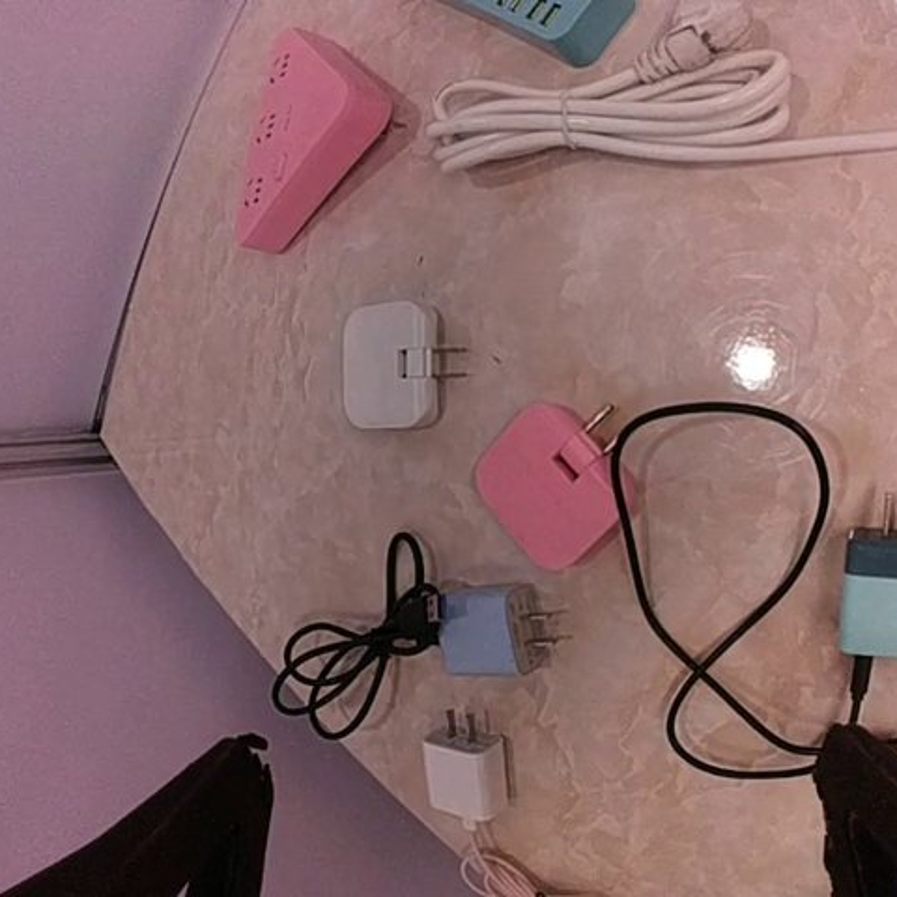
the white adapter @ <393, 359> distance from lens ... 33 cm
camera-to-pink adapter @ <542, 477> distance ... 29 cm
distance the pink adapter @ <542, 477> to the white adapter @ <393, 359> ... 10 cm
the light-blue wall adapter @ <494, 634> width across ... 5 cm
